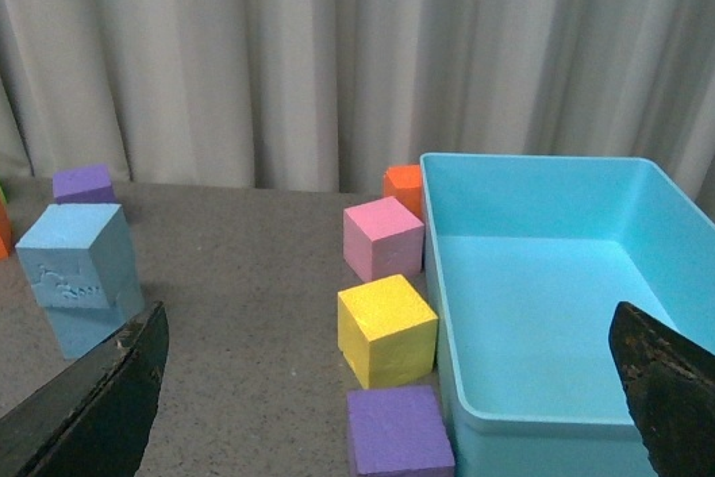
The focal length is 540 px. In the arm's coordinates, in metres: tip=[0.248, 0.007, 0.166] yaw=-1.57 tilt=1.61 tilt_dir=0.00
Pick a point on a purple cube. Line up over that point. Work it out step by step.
Purple cube: at (400, 445)
Where the gripper would land: below the picture
Gap right in the picture ≈ 0.026 m
Gap up in the picture ≈ 0.138 m
Picture right, in the arm's axes = (cos(yaw), sin(yaw)) = (cos(-1.57), sin(-1.57)) = (0.001, -1.000)
Picture up, in the arm's axes = (-sin(yaw), cos(yaw)) = (1.000, 0.001)
Move = gap right * picture right + gap up * picture up = 0.026 * (0.001, -1.000) + 0.138 * (1.000, 0.001) = (0.138, -0.026) m
Target = tip + move = (0.248, 0.007) + (0.138, -0.026) = (0.386, -0.019) m
Distance to move = sqrt(0.138^2 + (-0.026)^2) = 0.140 m
Lined up before the move (within 0.02 m)? 0.140 >= 0.02, so no
